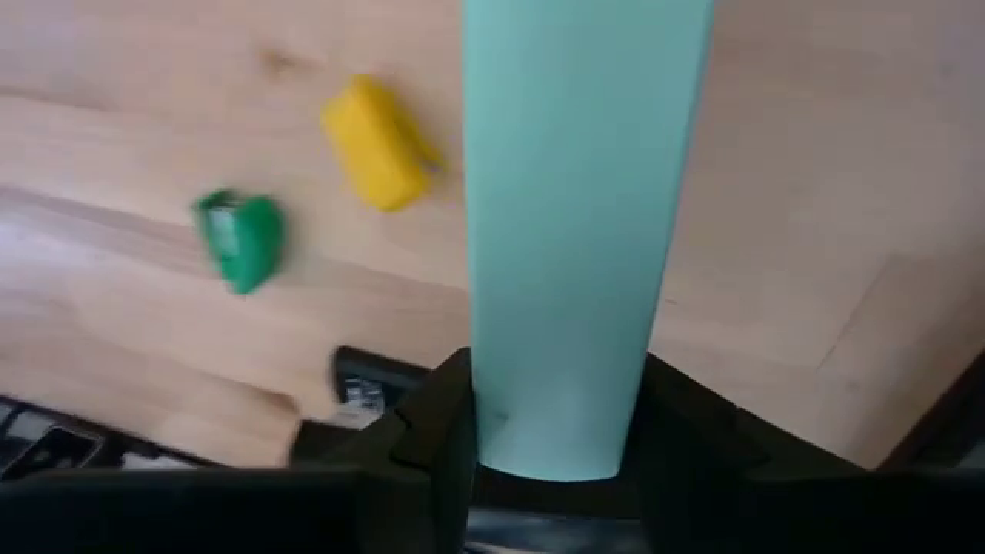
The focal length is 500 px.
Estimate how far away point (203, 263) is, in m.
0.23
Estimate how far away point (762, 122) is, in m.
0.13
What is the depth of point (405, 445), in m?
0.06
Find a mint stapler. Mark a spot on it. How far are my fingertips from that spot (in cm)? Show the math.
Where the fingertips would meet: at (542, 365), depth ≈ 10.9 cm
Mint stapler: at (577, 230), depth ≈ 6.6 cm
Ahead = object depth - fingertip depth = 6.6 - 10.9 = -4.3 cm
Right of the fingertips ≈ 0.1 cm
Down from the fingertips ≈ -2.5 cm
Distance = √(ahead² + right² + down²) = √((-4.3)² + 0.1² + (-2.5)²) = 5.0 cm
